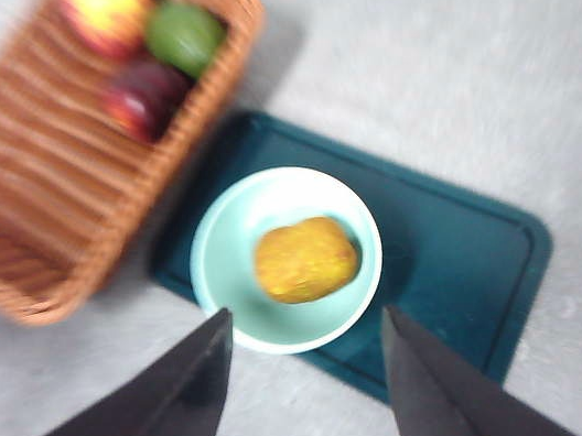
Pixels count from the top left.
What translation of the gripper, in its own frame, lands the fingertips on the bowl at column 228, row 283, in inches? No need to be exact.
Left by 2 in, down by 4 in, forward by 8 in.
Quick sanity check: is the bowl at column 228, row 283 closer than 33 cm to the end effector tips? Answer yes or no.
yes
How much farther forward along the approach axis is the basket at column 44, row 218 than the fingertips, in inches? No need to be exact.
Approximately 11 in.
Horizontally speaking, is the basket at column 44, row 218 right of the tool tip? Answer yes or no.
no
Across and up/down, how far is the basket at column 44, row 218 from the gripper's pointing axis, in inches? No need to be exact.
Left by 8 in, down by 3 in.
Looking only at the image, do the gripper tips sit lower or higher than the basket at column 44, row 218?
Lower.
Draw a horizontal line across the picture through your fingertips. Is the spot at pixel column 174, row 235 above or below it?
Above.
